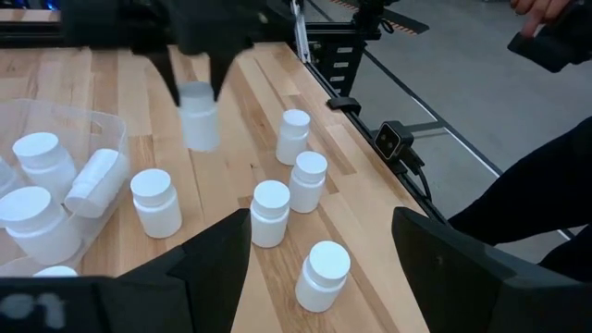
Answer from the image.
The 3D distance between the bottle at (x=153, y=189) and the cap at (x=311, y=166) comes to 160 mm.
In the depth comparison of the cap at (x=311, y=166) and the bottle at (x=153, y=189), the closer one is the bottle.
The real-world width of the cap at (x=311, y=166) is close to 35 mm.
